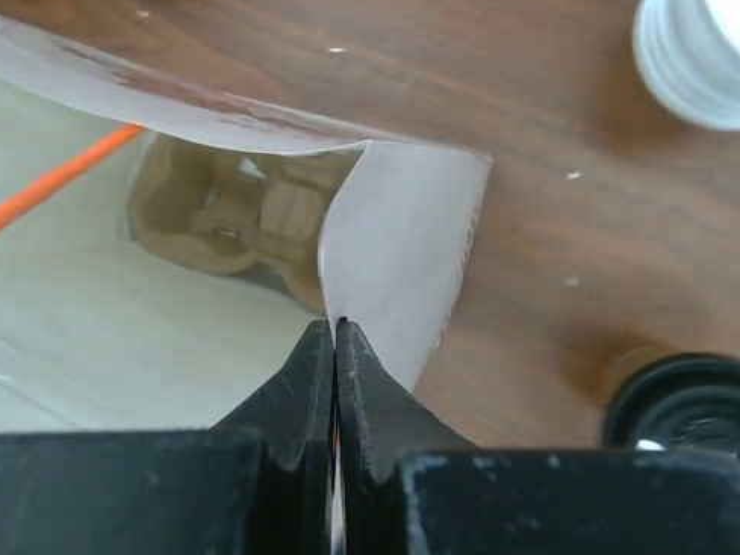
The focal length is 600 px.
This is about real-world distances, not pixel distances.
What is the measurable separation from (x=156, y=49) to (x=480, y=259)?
27.7 cm

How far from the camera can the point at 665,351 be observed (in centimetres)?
36.0

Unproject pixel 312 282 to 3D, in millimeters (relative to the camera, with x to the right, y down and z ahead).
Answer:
(-36, 3, 368)

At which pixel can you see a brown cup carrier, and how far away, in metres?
(247, 213), 0.390 metres

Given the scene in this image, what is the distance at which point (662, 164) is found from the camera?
35.7 centimetres

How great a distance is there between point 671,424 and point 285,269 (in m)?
0.225

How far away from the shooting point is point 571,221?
1.216ft

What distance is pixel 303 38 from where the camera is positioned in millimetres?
397

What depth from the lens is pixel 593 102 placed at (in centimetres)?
36.1

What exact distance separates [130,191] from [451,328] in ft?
0.753

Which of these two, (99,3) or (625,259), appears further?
(99,3)

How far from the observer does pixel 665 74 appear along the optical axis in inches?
10.01

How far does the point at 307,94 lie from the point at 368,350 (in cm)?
31.4

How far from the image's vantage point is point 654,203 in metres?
0.359

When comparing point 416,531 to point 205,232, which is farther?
point 205,232

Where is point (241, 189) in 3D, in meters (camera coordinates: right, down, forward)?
(-0.086, -0.059, 0.394)

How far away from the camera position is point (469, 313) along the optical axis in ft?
1.278

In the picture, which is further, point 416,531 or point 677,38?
point 677,38
